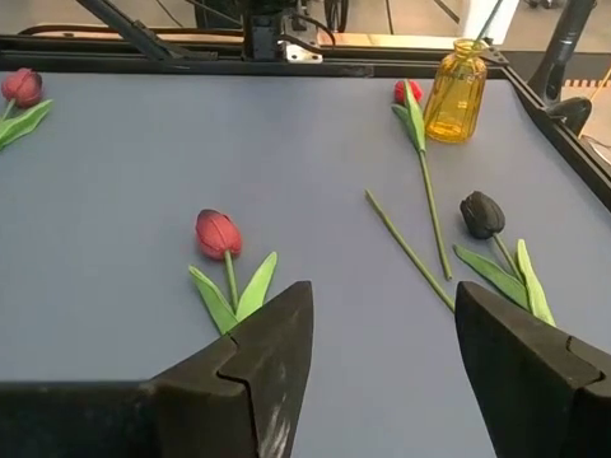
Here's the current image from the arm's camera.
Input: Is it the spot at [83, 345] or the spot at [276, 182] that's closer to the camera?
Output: the spot at [83, 345]
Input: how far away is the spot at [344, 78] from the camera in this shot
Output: 62.4 centimetres
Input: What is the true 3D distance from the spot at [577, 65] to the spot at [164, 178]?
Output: 351.7 centimetres
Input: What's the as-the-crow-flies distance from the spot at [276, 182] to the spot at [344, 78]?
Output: 27.4 centimetres
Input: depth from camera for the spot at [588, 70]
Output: 285.9 centimetres
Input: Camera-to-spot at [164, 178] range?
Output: 43.8 centimetres
